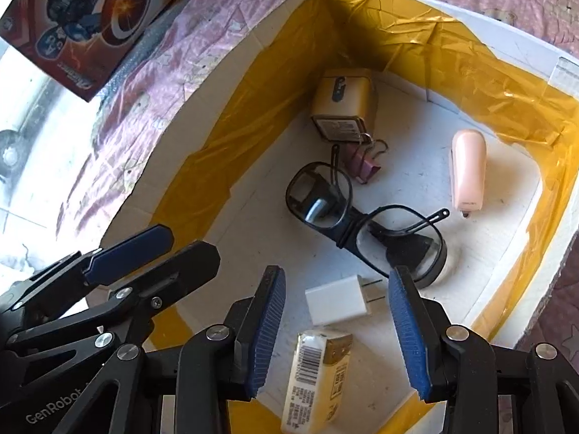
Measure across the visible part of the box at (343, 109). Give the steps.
Physical size ≈ 6.5 cm
Edge pixels: (343, 142), (345, 68)
Apparent size = √((345 − 343)² + (142 − 68)²) = 74 px
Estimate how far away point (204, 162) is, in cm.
22.7
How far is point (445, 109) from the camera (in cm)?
26.2
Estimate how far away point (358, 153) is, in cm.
26.1
